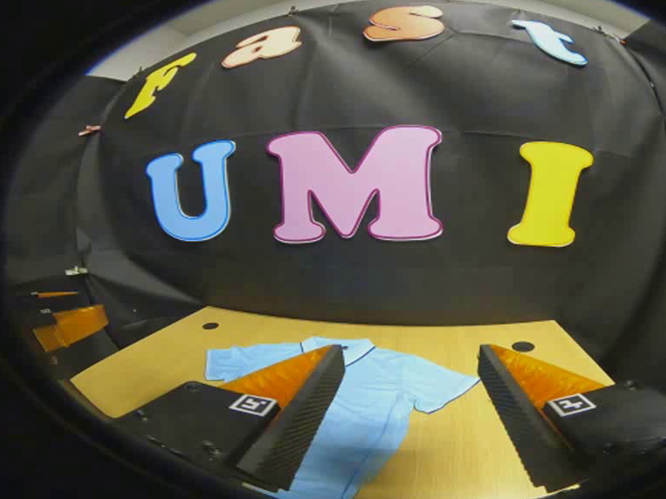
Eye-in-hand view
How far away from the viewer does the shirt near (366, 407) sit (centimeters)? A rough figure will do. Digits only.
39
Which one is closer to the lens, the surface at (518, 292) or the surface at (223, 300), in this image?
surface at (518, 292)
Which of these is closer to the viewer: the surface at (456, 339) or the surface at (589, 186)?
surface at (589, 186)
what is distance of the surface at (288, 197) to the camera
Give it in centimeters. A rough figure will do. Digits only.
59
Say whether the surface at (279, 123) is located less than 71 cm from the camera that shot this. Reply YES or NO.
YES.
